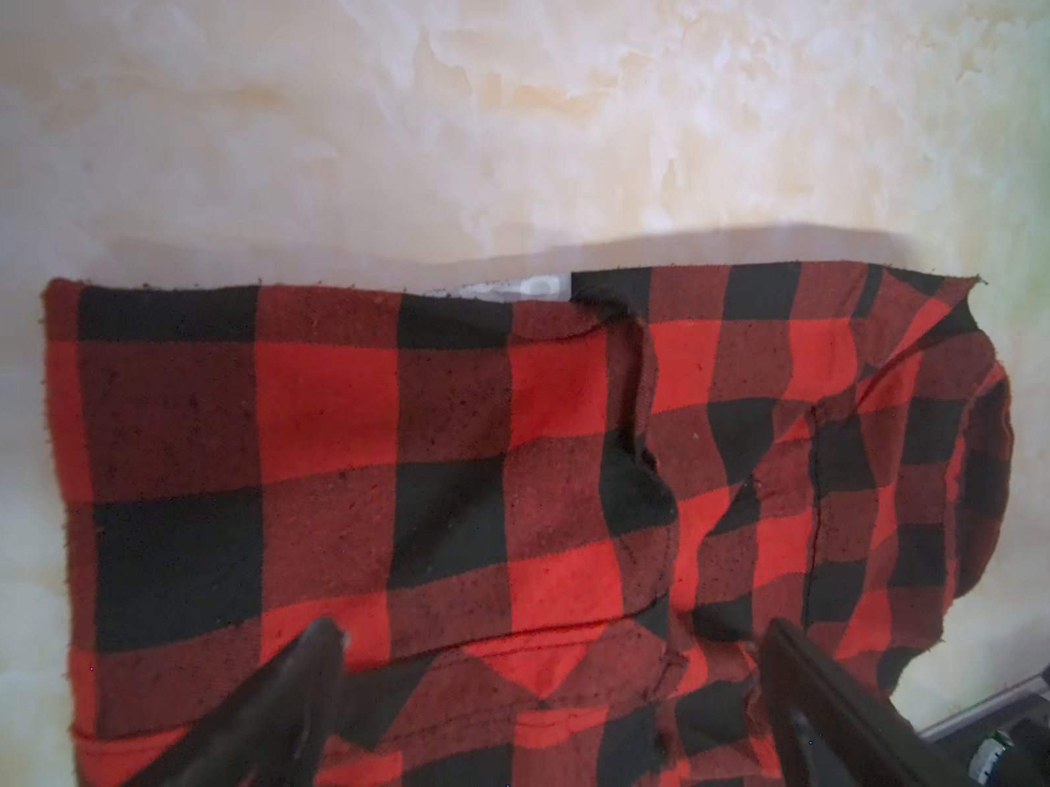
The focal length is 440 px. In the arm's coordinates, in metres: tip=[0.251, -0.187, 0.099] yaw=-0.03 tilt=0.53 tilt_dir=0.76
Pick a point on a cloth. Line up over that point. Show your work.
Cloth: pixel (452, 463)
Going straight down, the gripper lands at: (476, 536)
Error right in the picture ≈ -0.006 m
Error up in the picture ≈ 0.023 m
Picture right, in the arm's axes = (cos(yaw), sin(yaw)) = (cos(-0.03), sin(-0.03)) = (1.000, -0.030)
Picture up, in the arm's axes = (-sin(yaw), cos(yaw)) = (0.030, 1.000)
Move = error right × picture right + error up × picture up = -0.006 × (1.000, -0.030) + 0.023 × (0.030, 1.000) = (-0.005, 0.023) m
New position = tip + move = (0.251, -0.187) + (-0.005, 0.023) = (0.246, -0.164) m
Distance to move = √((-0.005)² + 0.023²) = 0.024 m
Already lined up (within 0.02 m)? 0.024 ≥ 0.02, so no
